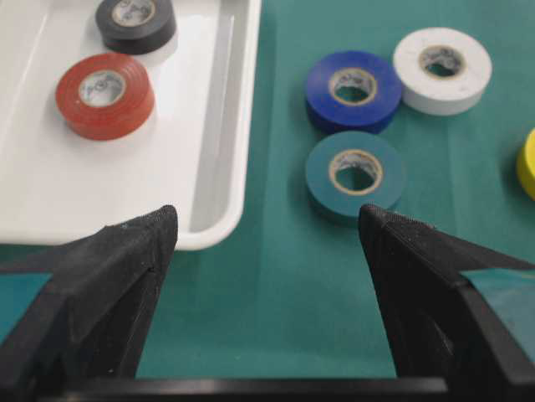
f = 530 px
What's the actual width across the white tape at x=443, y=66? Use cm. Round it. 7 centimetres.
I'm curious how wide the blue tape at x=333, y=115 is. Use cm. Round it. 7 centimetres.
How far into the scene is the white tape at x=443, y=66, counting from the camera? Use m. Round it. 0.44 metres.
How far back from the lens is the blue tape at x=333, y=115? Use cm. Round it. 40 centimetres.
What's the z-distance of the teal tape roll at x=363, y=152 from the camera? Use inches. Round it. 15 inches.
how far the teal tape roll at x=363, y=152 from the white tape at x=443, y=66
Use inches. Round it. 5 inches.
